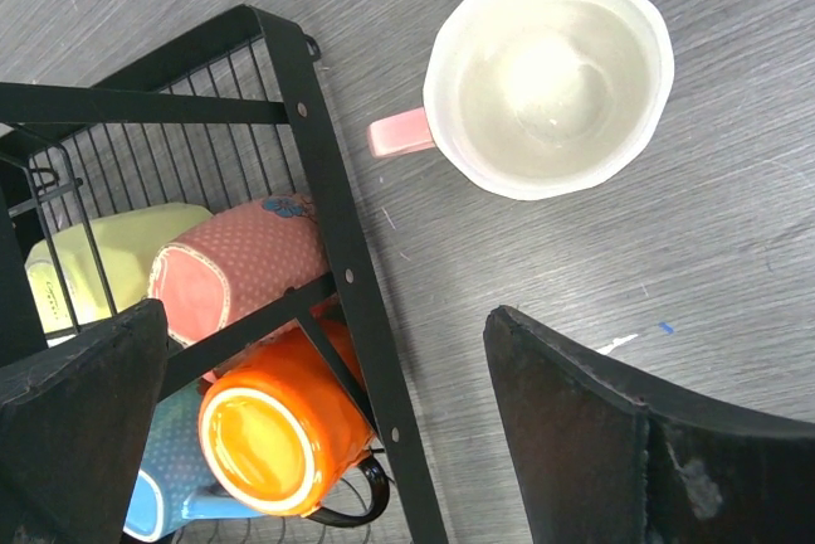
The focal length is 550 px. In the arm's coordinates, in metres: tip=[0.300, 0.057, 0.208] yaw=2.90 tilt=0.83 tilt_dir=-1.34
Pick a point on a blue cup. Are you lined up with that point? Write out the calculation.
Blue cup: at (176, 496)
Spot straight below the gripper: (478, 232)
Offset right in the image: about -0.135 m
Offset up in the image: about -0.141 m
Image right, in the arm's axes = (cos(yaw), sin(yaw)) = (cos(2.90), sin(2.90)) = (-0.971, 0.239)
Image up, in the arm's axes = (-sin(yaw), cos(yaw)) = (-0.239, -0.971)
Move = offset right * image right + offset up * image up = -0.135 * (-0.971, 0.239) + (-0.141) * (-0.239, -0.971) = (0.165, 0.105) m
New position = tip + move = (0.300, 0.057) + (0.165, 0.105) = (0.465, 0.162) m
Length of the move = sqrt(0.165^2 + 0.105^2) = 0.196 m
Lined up (within 0.02 m)? 0.196 >= 0.02, so no
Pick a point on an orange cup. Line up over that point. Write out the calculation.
Orange cup: at (284, 430)
Spot straight below the gripper: (478, 232)
Offset right in the image: about -0.069 m
Offset up in the image: about -0.090 m
Image right, in the arm's axes = (cos(yaw), sin(yaw)) = (cos(2.90), sin(2.90)) = (-0.971, 0.239)
Image up, in the arm's axes = (-sin(yaw), cos(yaw)) = (-0.239, -0.971)
Move = offset right * image right + offset up * image up = -0.069 * (-0.971, 0.239) + (-0.090) * (-0.239, -0.971) = (0.089, 0.071) m
New position = tip + move = (0.300, 0.057) + (0.089, 0.071) = (0.389, 0.128) m
Length of the move = sqrt(0.089^2 + 0.071^2) = 0.114 m
Lined up before the move (within 0.02 m)? 0.114 >= 0.02, so no
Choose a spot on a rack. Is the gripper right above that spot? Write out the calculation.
Rack: at (258, 146)
Spot straight below the gripper: (478, 232)
Offset right in the image: about -0.152 m
Offset up in the image: about 0.052 m
Image right, in the arm's axes = (cos(yaw), sin(yaw)) = (cos(2.90), sin(2.90)) = (-0.971, 0.239)
Image up, in the arm's axes = (-sin(yaw), cos(yaw)) = (-0.239, -0.971)
Move = offset right * image right + offset up * image up = -0.152 * (-0.971, 0.239) + 0.052 * (-0.239, -0.971) = (0.135, -0.087) m
New position = tip + move = (0.300, 0.057) + (0.135, -0.087) = (0.435, -0.030) m
Length of the move = sqrt(0.135^2 + (-0.087)^2) = 0.161 m
Lined up (within 0.02 m)? 0.161 >= 0.02, so no
